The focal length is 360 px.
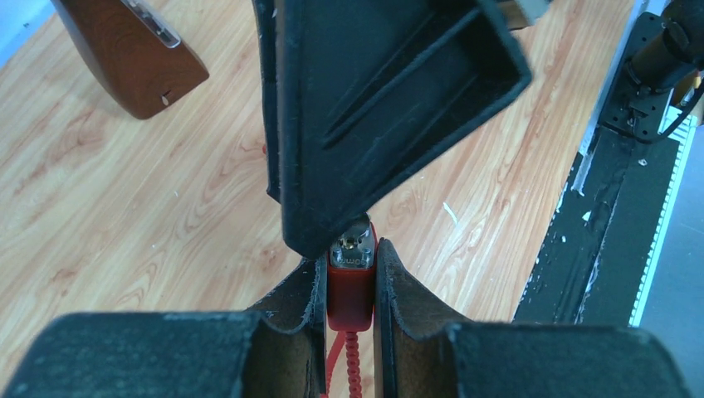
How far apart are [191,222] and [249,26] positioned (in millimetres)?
279

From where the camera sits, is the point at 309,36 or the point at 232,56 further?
the point at 232,56

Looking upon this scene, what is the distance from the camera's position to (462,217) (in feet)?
1.396

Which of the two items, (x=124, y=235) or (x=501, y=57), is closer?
(x=501, y=57)

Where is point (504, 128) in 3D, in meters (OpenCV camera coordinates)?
(0.187, -0.094, 0.458)

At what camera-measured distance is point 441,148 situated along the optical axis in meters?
0.099

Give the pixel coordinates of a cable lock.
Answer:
(351,293)

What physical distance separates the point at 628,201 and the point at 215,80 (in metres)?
0.541

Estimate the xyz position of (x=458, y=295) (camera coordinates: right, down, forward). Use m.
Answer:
(0.112, 0.105, 0.401)

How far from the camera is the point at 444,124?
0.328 ft

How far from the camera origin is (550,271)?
16.20 inches

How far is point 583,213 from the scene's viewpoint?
1.415 ft

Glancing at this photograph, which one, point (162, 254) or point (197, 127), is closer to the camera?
point (162, 254)

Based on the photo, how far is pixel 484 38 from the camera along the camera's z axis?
3.42 inches

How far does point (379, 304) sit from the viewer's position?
0.341ft

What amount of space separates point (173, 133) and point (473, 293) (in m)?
0.406

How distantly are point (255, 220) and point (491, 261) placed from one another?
0.906ft

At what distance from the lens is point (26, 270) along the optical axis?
0.393 m
